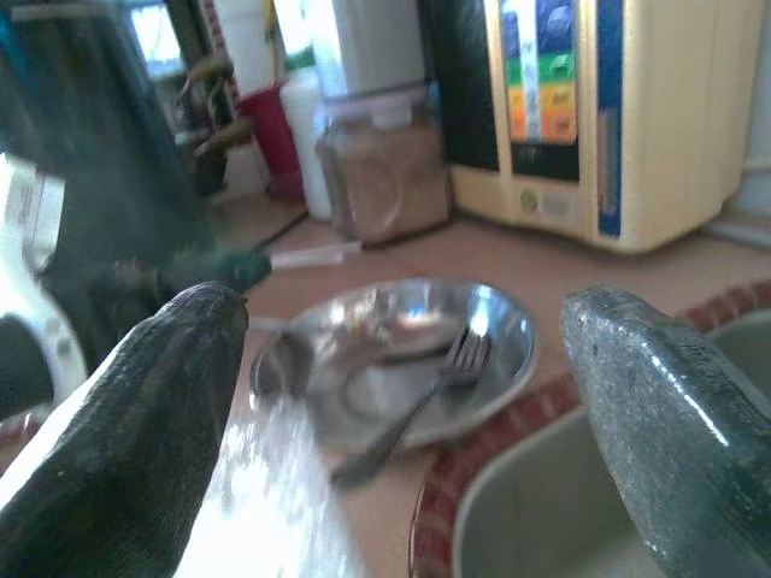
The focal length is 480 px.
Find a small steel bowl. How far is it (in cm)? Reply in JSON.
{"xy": [363, 354], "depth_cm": 32.3}
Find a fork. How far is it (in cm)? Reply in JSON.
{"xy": [461, 367], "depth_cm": 28.9}
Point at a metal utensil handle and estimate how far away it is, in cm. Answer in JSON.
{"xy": [357, 470], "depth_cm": 18.2}
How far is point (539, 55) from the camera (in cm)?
34.3
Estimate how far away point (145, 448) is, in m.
0.06
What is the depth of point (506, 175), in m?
0.42
